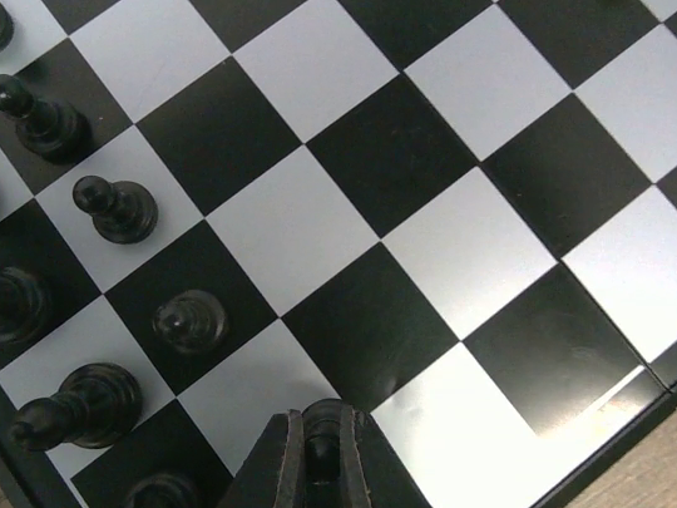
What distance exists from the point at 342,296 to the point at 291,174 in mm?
33

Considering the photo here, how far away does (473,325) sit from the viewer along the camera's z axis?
121 millimetres

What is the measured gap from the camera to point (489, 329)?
0.397 ft

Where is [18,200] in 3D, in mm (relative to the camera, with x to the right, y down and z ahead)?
(-82, -14, 122)

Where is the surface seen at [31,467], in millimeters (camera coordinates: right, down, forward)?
(-74, 51, 113)

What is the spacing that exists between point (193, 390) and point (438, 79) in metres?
0.10

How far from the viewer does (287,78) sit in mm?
129

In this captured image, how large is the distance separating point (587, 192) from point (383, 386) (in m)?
0.07

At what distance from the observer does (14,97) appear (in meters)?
0.10

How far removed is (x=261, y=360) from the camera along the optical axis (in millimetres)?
118

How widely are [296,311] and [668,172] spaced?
102 millimetres

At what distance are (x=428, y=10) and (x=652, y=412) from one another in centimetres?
11.6

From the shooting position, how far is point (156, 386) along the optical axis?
4.59 inches

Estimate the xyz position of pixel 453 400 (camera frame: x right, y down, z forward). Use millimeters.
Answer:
(28, 35, 118)

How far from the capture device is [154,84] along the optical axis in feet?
0.42

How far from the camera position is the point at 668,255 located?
0.12 meters

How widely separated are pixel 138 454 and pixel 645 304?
0.13 m

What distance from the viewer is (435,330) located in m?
0.12
